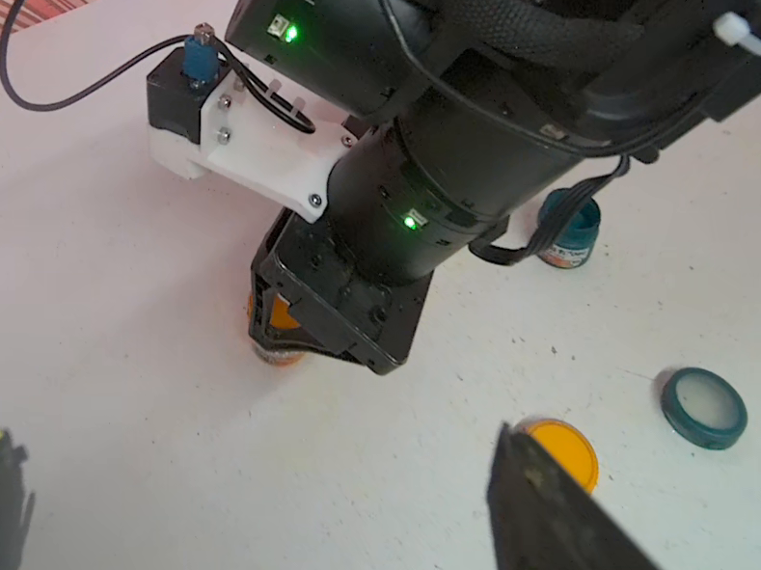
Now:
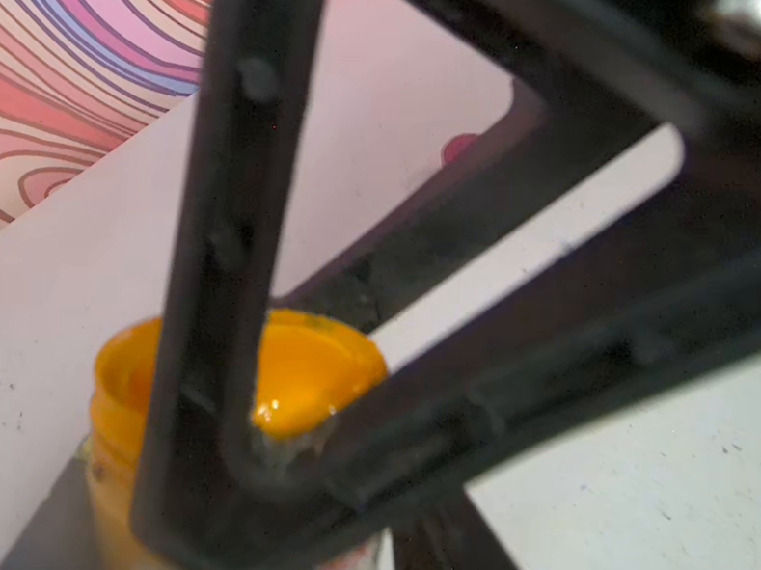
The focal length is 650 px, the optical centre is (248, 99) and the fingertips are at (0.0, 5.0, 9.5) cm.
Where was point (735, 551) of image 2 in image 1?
[501, 406]
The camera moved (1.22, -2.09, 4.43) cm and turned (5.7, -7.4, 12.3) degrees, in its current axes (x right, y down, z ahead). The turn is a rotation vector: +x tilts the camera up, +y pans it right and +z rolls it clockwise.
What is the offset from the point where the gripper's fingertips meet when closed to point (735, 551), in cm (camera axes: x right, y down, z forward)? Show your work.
In image 1: (501, 406)
Lens distortion: small
Without the rotation = (501, 406) rotated by (-5.7, 7.4, -12.3) degrees = (696, 435)
Parallax in y = 435 - 551 = -116 px
Pixels from centre = 435 - 99 = 336 px
Depth = (focal length * move down - pixels from centre * move ahead) / parallax = (650 * (-2.09) - 336 * 4.43) / (-116) = (-1358.5 - 1488.48) / (-116) = -2846.98 / (-116) = 24.5 cm
Right of the camera ≈ 18.4 cm
Down from the camera ≈ 16.0 cm
Offset = (right, down, depth) - fingertips = (18.4, 16.0, 24.5) - (0.0, 5.0, 9.5) = (18.4, 11.0, 15.0) cm
Would closing now pinch that exact spot? no
